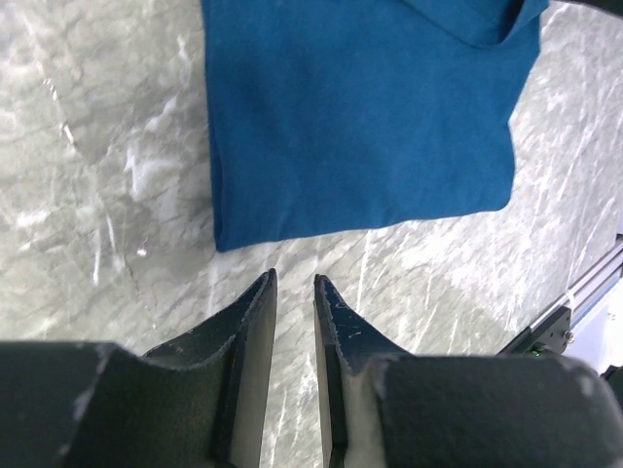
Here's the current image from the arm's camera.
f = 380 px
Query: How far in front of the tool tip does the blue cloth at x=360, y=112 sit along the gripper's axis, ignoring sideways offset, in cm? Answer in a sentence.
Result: The approach depth from the fingertips to the blue cloth at x=360, y=112 is about 9.5 cm.
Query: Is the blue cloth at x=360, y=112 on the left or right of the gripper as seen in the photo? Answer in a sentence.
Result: The blue cloth at x=360, y=112 lies to the gripper's right.
